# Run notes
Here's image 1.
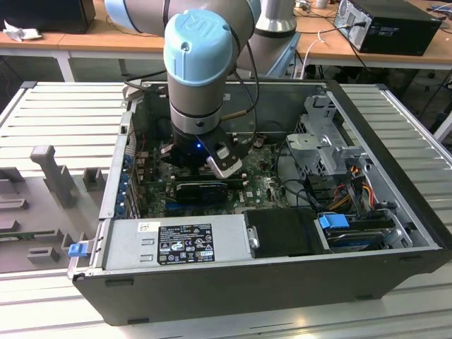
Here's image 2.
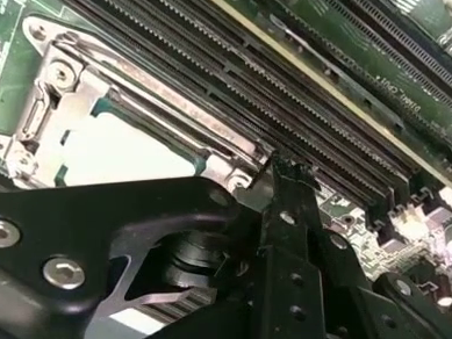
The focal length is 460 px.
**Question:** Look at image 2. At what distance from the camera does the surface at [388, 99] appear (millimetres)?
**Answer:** The depth is 143 millimeters.

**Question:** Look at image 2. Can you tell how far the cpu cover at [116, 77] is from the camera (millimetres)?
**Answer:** It's 152 millimeters away.

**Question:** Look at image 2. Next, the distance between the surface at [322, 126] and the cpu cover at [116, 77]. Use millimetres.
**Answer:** Estimated: 68 millimeters.

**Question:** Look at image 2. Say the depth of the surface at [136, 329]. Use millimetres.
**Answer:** 238 millimeters.

